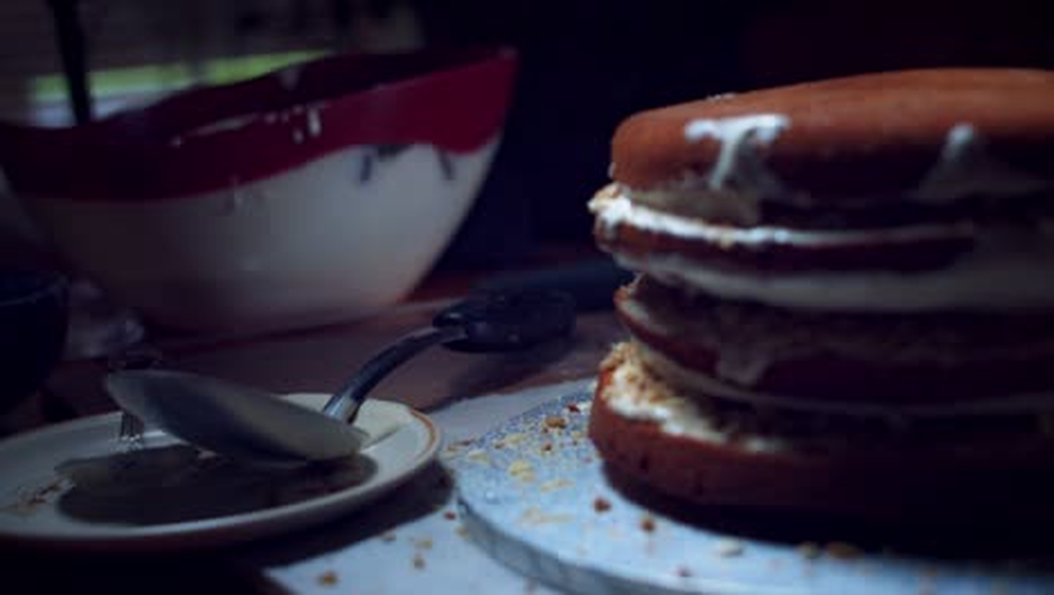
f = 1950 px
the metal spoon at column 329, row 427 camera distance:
93.6 cm
